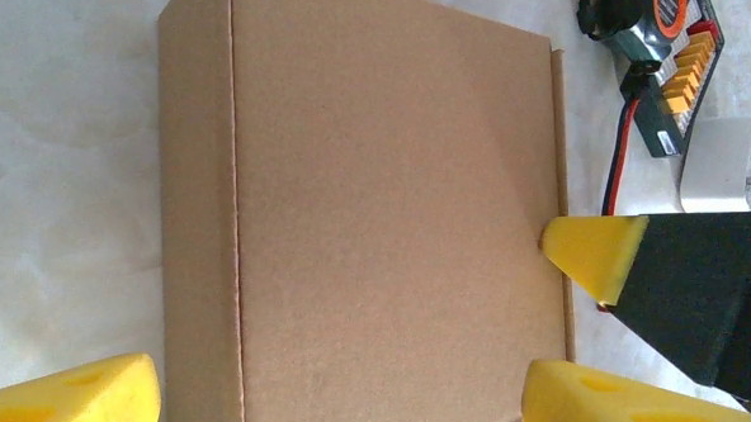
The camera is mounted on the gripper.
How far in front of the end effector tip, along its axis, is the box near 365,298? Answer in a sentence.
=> In the gripper's forward direction, the gap from the tips to the box near 365,298 measures 4.9 centimeters.
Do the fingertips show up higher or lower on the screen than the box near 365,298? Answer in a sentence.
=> In the picture, the fingertips appear lower than the box near 365,298.
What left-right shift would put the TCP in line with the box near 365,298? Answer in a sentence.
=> For the fingers to line up with the box near 365,298, the hand should shift 0.7 centimeters to the right.
